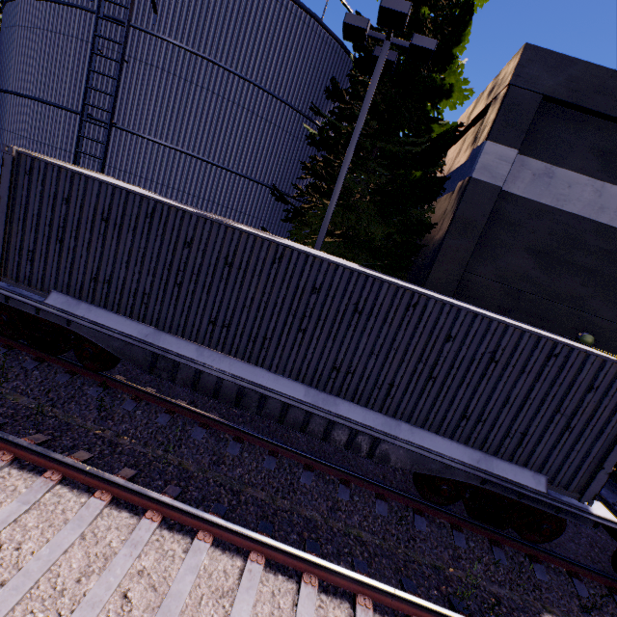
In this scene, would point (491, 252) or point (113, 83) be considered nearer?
point (491, 252)

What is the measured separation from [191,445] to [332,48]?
14691 mm

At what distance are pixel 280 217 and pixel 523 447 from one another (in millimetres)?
11569

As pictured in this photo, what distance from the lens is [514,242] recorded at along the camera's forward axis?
9.31 m

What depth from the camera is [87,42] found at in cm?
1023

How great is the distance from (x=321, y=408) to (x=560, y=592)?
211 inches

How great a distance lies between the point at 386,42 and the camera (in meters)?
8.01

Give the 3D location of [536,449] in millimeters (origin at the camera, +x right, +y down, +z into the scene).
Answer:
(4131, 2559, 5590)

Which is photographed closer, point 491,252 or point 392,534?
point 392,534

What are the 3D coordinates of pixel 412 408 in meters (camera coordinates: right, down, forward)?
(1.94, 1.87, 5.77)

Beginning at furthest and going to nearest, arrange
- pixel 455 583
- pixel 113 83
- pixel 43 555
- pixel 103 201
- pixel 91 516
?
pixel 113 83 > pixel 103 201 > pixel 455 583 > pixel 91 516 > pixel 43 555

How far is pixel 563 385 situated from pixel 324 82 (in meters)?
13.3

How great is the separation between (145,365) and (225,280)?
2.45 m

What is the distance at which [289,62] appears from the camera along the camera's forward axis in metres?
11.5

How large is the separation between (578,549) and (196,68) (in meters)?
17.0

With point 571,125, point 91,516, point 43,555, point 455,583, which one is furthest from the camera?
point 571,125

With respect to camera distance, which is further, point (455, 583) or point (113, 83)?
point (113, 83)

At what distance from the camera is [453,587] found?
4973mm

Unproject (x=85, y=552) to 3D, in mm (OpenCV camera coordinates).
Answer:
(-2687, 2943, 3715)

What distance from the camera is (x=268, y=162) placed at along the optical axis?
12391 millimetres

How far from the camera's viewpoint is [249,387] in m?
5.84

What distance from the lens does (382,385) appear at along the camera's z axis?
5.75 meters

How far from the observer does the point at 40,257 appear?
6121mm
